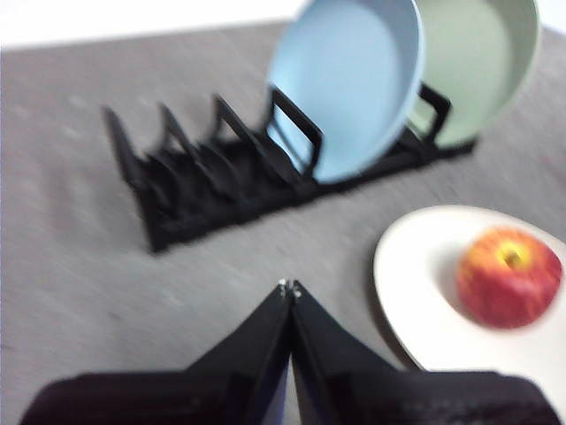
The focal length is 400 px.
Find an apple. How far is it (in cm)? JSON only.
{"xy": [509, 274], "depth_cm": 29.6}
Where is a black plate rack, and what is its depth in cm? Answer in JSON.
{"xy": [240, 194], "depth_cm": 38.9}
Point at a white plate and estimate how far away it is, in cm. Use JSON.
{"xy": [419, 250], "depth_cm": 38.9}
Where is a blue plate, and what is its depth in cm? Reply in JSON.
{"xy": [348, 61], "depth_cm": 42.0}
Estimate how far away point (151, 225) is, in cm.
33.9
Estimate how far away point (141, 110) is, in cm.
53.4
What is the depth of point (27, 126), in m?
0.487
